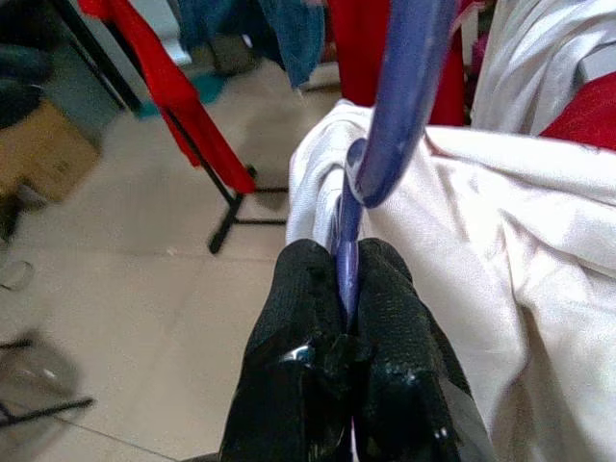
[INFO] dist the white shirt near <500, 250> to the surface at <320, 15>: 69.0 cm
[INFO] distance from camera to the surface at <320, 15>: 71.4 cm
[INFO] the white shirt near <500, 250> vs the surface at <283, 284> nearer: the surface at <283, 284>
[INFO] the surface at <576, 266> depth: 14.5 cm
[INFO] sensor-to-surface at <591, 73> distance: 27.7 cm
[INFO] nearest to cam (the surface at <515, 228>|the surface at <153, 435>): the surface at <515, 228>
